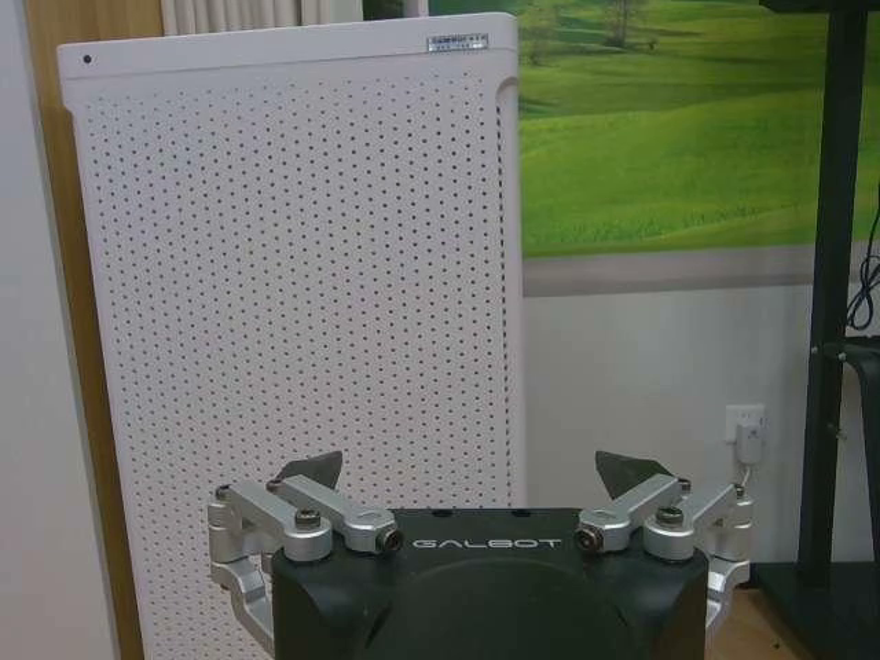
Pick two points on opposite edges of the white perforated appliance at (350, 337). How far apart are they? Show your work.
True size ≈ 53.4 cm
Opposite edges: (104, 355), (519, 325)
Size in pixels = √((519 - 104)² + (355 - 325)²) = 416 px
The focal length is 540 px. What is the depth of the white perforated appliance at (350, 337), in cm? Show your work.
Distance from the camera = focal length × true size / size in pixels = 540 × 53.4 / 416 = 69.3 cm
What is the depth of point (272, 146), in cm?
64.1
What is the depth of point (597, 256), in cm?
114.3
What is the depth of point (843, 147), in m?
0.95
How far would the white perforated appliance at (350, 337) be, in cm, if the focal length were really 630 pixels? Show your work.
Distance from the camera = focal length × true size / size in pixels = 630 × 53.4 / 416 = 80.9 cm
